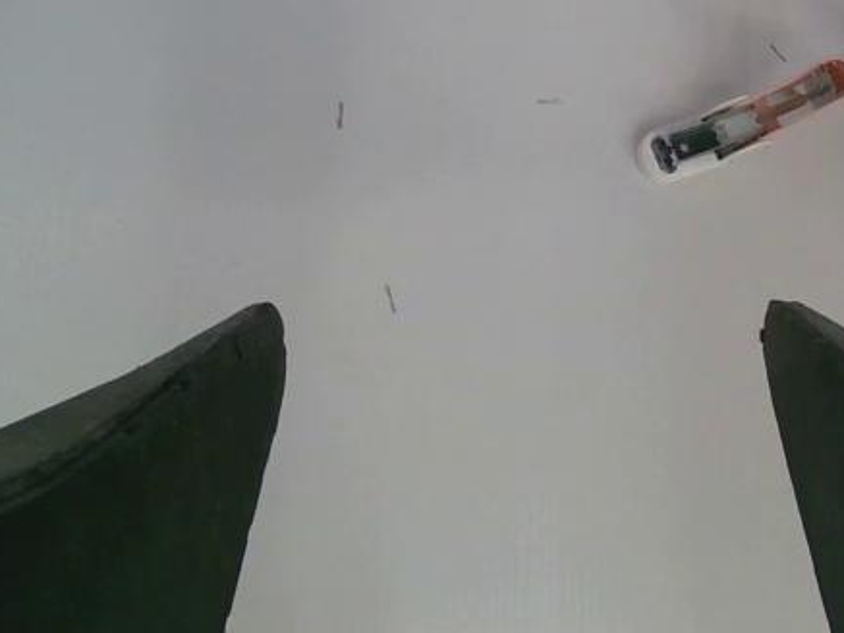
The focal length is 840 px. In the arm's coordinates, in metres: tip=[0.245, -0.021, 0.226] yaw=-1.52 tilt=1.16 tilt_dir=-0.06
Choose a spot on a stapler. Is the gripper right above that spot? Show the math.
Stapler: pixel (744, 124)
Where the gripper would land: (398, 393)
Offset right in the picture ≈ 0.161 m
Offset up in the picture ≈ 0.129 m
Picture right, in the arm's axes = (cos(yaw), sin(yaw)) = (cos(-1.52), sin(-1.52)) = (0.051, -0.999)
Picture up, in the arm's axes = (-sin(yaw), cos(yaw)) = (0.999, 0.051)
Move = offset right × picture right + offset up × picture up = 0.161 × (0.051, -0.999) + 0.129 × (0.999, 0.051) = (0.137, -0.154) m
New position = tip + move = (0.245, -0.021) + (0.137, -0.154) = (0.382, -0.175) m
Distance to move = √(0.137² + (-0.154)²) = 0.206 m
Lined up (within 0.02 m)? 0.206 ≥ 0.02, so no
